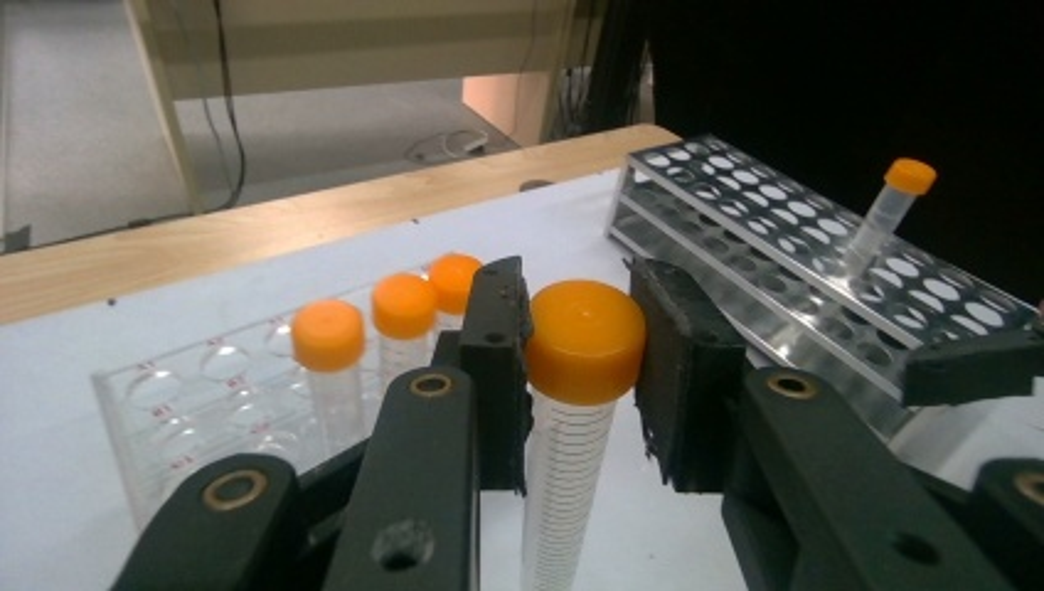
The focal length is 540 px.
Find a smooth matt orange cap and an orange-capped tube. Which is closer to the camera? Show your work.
Smooth matt orange cap: pixel (405, 299), depth ≈ 17.0 cm
Orange-capped tube: pixel (584, 345), depth ≈ 9.3 cm
Comparison: 9.3 < 17.0
Closer: orange-capped tube
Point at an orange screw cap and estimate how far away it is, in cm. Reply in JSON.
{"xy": [912, 176], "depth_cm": 29.1}
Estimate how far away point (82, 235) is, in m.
1.363
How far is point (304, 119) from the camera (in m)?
2.008
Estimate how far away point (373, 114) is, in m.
2.128
